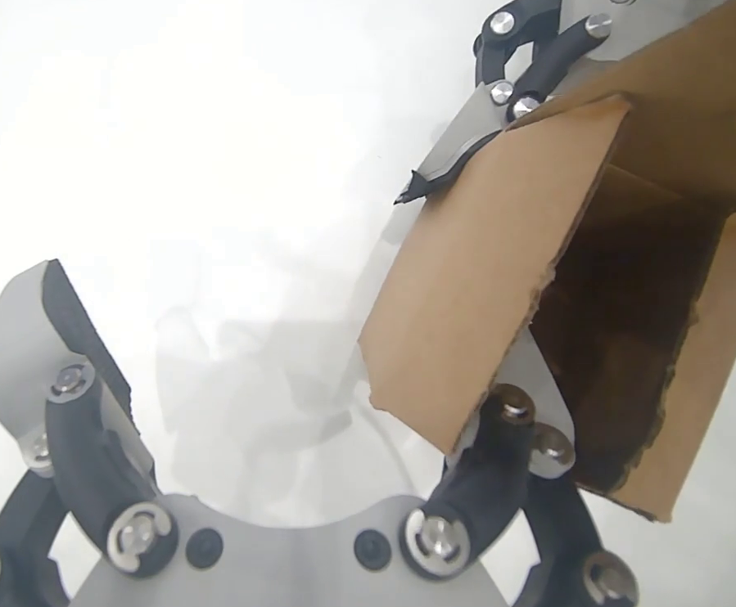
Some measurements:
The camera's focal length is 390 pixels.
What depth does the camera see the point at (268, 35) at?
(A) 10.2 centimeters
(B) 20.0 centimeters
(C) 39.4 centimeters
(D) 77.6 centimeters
B
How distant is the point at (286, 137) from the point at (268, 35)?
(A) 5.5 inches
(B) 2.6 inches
B
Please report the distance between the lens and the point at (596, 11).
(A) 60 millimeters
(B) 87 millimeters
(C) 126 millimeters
C
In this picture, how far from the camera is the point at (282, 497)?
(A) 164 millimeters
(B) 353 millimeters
A
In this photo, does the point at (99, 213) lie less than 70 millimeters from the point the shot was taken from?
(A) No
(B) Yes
A
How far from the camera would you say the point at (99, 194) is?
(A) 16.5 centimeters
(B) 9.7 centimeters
A
